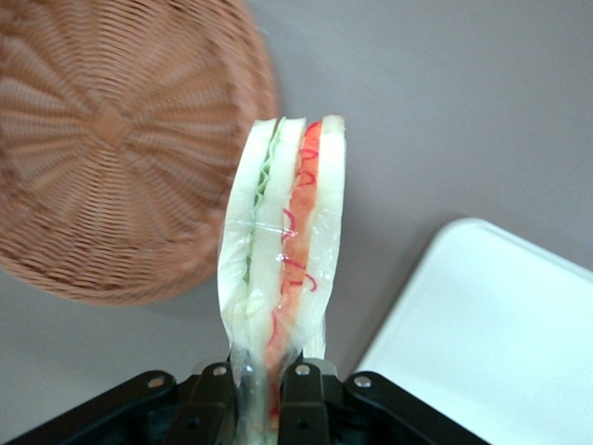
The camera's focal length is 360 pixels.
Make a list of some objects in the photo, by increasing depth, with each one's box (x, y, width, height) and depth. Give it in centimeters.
- brown wicker basket: [0, 0, 277, 305], 30.4 cm
- white plastic tray: [359, 219, 234, 226], 34.5 cm

